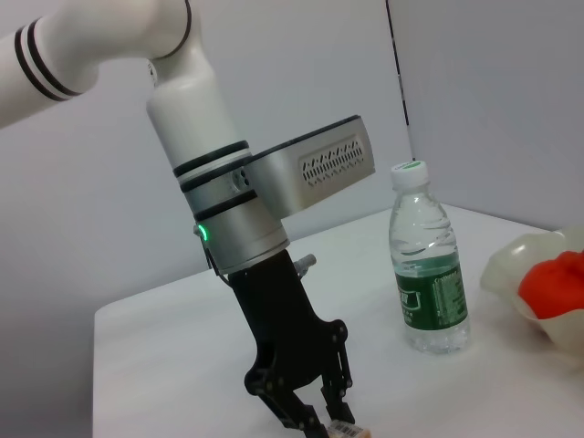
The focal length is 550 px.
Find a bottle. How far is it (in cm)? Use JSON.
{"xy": [429, 274], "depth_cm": 49.3}
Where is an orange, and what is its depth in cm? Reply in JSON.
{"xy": [551, 279], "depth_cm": 49.5}
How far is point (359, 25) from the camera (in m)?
0.918
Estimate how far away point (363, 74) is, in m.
0.940
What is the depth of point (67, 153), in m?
0.815
